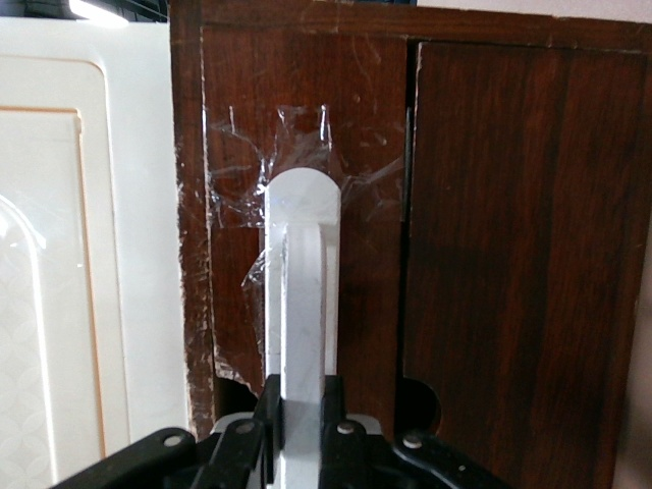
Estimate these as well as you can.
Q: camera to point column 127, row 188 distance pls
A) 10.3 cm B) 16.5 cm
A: B
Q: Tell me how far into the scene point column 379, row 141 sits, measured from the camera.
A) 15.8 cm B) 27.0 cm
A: A
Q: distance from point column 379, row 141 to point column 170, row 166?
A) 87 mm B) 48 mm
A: A
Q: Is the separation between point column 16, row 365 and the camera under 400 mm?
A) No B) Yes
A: B
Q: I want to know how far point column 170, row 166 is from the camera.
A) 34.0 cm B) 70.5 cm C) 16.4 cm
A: C
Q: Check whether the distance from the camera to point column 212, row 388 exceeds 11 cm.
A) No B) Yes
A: B
